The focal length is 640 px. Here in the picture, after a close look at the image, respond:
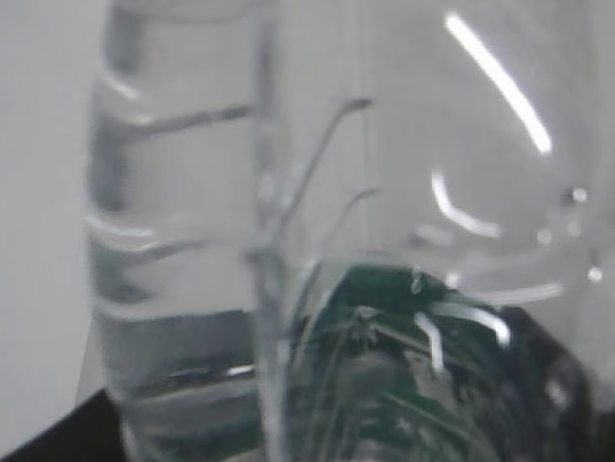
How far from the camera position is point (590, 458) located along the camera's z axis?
0.242 feet

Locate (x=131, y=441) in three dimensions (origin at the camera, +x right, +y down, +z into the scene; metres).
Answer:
(-0.021, 0.025, 0.081)

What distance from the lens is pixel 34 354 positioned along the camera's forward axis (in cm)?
41.6

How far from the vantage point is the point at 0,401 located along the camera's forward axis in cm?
38.8

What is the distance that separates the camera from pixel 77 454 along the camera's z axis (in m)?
0.08

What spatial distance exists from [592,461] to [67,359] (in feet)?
1.42

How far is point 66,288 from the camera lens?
446 mm

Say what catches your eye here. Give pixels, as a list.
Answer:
- clear ribbed bottle (364, 169)

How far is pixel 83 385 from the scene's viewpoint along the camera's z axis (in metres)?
0.47

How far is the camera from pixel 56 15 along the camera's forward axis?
395 mm

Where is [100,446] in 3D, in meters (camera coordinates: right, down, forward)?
(-0.024, 0.025, 0.079)

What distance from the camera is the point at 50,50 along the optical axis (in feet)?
1.32
